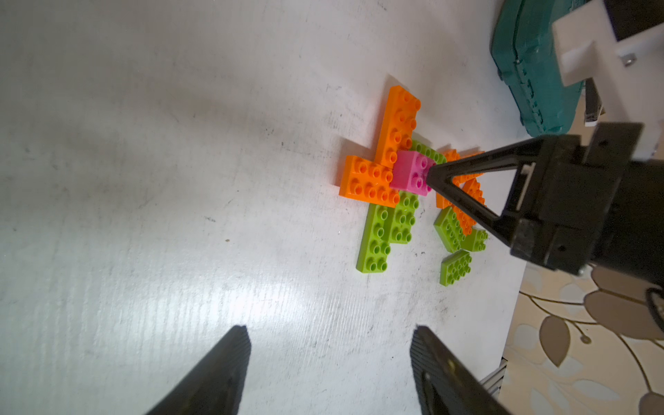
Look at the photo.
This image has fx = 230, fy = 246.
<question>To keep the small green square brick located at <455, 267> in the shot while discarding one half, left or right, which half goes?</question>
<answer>Left</answer>
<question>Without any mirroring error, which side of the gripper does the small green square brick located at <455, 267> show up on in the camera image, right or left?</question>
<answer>Right</answer>
